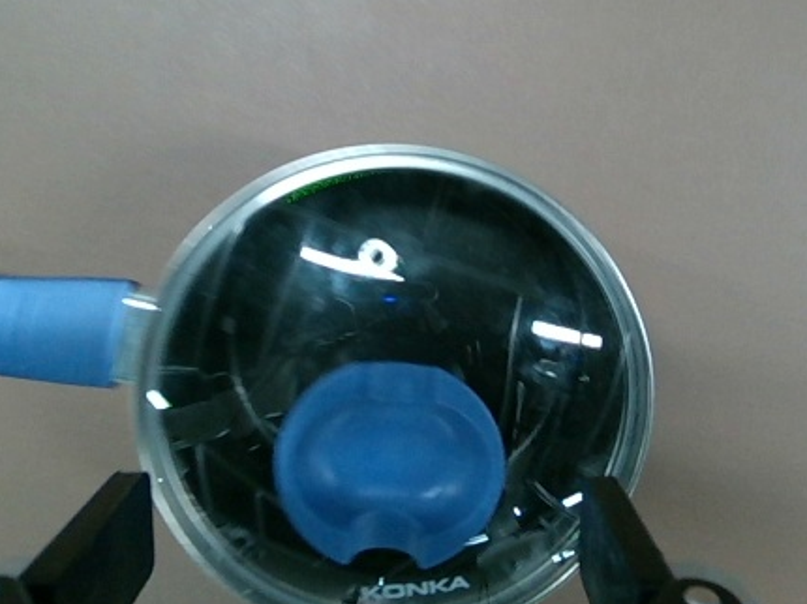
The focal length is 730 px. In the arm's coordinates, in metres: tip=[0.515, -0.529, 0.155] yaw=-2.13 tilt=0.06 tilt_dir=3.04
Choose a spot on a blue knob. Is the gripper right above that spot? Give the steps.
Blue knob: at (387, 458)
Where the gripper would land: (372, 447)
Gap right in the picture ≈ 0.004 m
Gap up in the picture ≈ -0.002 m
Picture right, in the arm's axes = (cos(yaw), sin(yaw)) = (cos(-2.13), sin(-2.13)) = (-0.531, -0.848)
Picture up, in the arm's axes = (-sin(yaw), cos(yaw)) = (0.848, -0.531)
Move = gap right × picture right + gap up × picture up = 0.004 × (-0.531, -0.848) + (-0.002) × (0.848, -0.531) = (-0.004, -0.002) m
Target = tip + move = (0.515, -0.529) + (-0.004, -0.002) = (0.511, -0.531) m
Distance to move = √((-0.004)² + (-0.002)²) = 0.004 m
Lined up (within 0.02 m)? 0.004 < 0.02, so yes
